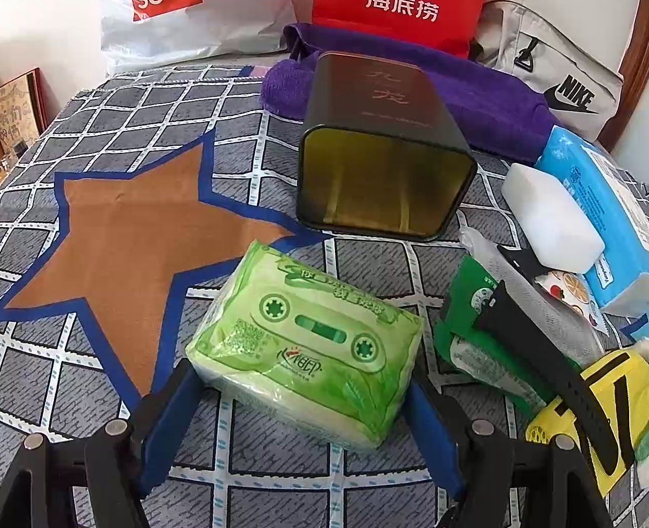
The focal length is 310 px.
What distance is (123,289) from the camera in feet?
0.416

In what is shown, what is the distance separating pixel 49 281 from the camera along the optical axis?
121 millimetres

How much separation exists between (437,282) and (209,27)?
34.5 cm

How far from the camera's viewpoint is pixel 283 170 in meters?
0.185

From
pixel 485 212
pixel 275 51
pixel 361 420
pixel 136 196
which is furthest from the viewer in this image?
pixel 275 51

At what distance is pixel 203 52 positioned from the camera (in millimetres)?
287

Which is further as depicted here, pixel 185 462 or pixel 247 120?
pixel 247 120

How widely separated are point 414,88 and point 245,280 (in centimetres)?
14.2

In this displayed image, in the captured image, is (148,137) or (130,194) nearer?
(130,194)

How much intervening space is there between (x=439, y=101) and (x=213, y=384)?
0.179 metres

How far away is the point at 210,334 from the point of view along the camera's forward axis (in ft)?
0.307

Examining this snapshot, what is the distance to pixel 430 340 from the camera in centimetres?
13.3

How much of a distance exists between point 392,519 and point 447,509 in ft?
0.079

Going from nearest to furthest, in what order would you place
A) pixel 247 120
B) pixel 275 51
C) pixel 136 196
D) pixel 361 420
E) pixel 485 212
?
pixel 361 420 < pixel 136 196 < pixel 485 212 < pixel 247 120 < pixel 275 51

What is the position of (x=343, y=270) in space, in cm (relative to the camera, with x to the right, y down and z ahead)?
(0.9, 0.3, 15.1)

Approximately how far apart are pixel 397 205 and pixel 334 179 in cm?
3.5

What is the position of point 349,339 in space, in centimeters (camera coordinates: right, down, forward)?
(0.8, 2.4, 9.9)

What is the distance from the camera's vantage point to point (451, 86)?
326mm

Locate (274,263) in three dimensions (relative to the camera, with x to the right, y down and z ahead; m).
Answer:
(-0.018, 0.000, 0.109)

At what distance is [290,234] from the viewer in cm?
15.9

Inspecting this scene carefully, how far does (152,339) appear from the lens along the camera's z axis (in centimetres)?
11.6

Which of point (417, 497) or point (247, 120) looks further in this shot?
point (247, 120)

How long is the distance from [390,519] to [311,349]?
0.248 ft
